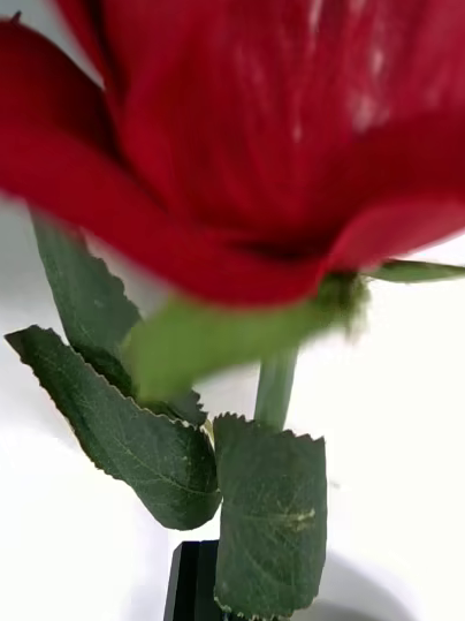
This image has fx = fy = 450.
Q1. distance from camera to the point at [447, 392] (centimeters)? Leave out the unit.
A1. 11.9

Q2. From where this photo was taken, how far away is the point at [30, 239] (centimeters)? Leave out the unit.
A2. 10.7

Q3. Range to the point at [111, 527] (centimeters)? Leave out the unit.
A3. 12.7

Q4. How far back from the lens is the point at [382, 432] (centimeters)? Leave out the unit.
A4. 12.2

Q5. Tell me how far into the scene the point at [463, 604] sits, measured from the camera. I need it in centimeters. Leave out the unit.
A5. 13.7

